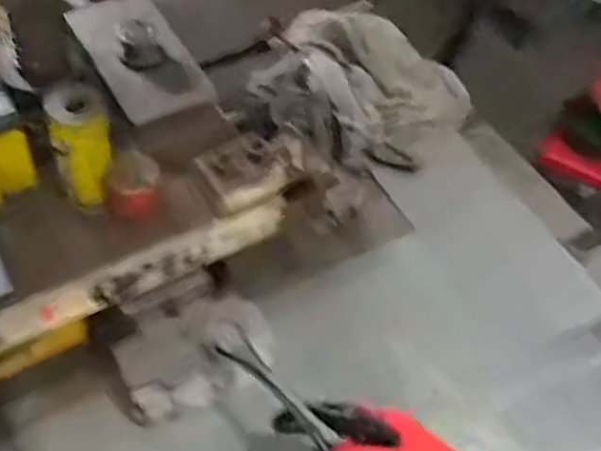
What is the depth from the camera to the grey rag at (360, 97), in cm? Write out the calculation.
Edge pixels: (270, 19), (419, 133)
Real size across the view ≈ 20.7 cm
Apparent size = √((419 - 270)² + (133 - 19)²) = 188 px
Focal length ≈ 710 px
Depth = focal length · real size / apparent size = 710 · 20.7 / 188 = 78.2 cm
